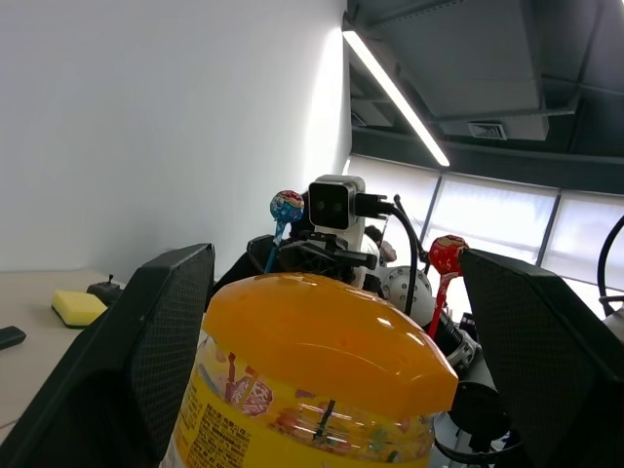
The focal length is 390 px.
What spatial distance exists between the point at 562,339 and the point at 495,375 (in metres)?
0.024

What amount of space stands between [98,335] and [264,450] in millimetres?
116

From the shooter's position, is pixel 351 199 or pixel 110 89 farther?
pixel 110 89

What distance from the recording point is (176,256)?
84 mm

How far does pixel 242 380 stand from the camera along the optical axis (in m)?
0.163

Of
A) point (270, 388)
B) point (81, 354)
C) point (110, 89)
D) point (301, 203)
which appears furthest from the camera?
point (110, 89)

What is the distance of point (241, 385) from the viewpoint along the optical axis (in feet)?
0.534

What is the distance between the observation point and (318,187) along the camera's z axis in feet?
1.090

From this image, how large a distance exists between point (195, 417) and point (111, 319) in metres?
0.126

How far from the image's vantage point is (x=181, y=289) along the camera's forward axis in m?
0.078

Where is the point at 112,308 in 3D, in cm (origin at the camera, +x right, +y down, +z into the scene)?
(-3.3, 1.2, 6.4)

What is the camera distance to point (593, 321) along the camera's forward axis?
0.064 meters

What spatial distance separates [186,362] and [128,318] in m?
0.024

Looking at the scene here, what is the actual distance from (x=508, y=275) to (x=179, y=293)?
0.222 feet

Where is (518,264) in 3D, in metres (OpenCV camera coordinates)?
(0.044, 0.006, 0.081)

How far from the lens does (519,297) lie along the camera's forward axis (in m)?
0.075

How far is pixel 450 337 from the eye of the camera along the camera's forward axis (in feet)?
1.327

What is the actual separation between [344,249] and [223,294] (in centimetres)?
15.7

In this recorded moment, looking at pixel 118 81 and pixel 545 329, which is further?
pixel 118 81

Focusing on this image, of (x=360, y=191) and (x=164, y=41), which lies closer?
(x=360, y=191)

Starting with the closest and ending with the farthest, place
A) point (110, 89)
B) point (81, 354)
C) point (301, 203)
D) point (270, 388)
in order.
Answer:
point (81, 354)
point (270, 388)
point (301, 203)
point (110, 89)

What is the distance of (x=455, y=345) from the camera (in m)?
0.408

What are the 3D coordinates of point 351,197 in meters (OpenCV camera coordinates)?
(0.035, -0.033, 0.333)
